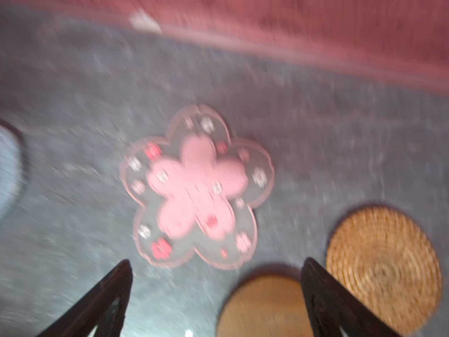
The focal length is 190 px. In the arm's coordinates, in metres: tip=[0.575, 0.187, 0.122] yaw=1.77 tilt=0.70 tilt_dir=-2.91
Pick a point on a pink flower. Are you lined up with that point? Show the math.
Pink flower: at (195, 186)
Going straight down, the gripper lands at: (217, 244)
Offset right in the picture ≈ -0.022 m
Offset up in the picture ≈ 0.052 m
Picture right, in the arm's axes = (cos(yaw), sin(yaw)) = (cos(1.77), sin(1.77)) = (-0.198, 0.980)
Picture up, in the arm's axes = (-sin(yaw), cos(yaw)) = (-0.980, -0.198)
Move = offset right × picture right + offset up × picture up = -0.022 × (-0.198, 0.980) + 0.052 × (-0.980, -0.198) = (-0.047, -0.032) m
Goal = tip + move = (0.575, 0.187) + (-0.047, -0.032) = (0.528, 0.155) m
Length of the move = √((-0.047)² + (-0.032)²) = 0.057 m
Lined up (within 0.02 m)? 0.057 ≥ 0.02, so no
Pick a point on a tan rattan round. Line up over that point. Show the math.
Tan rattan round: at (382, 268)
Going straight down, the gripper lands at: (217, 244)
Offset right in the picture ≈ 0.158 m
Offset up in the picture ≈ -0.019 m
Picture right, in the arm's axes = (cos(yaw), sin(yaw)) = (cos(1.77), sin(1.77)) = (-0.198, 0.980)
Picture up, in the arm's axes = (-sin(yaw), cos(yaw)) = (-0.980, -0.198)
Move = offset right × picture right + offset up × picture up = 0.158 × (-0.198, 0.980) + (-0.019) × (-0.980, -0.198) = (-0.013, 0.159) m
Goal = tip + move = (0.575, 0.187) + (-0.013, 0.159) = (0.562, 0.346) m
Length of the move = √((-0.013)² + 0.159²) = 0.160 m
Lined up before the move (within 0.02 m)? 0.160 ≥ 0.02, so no
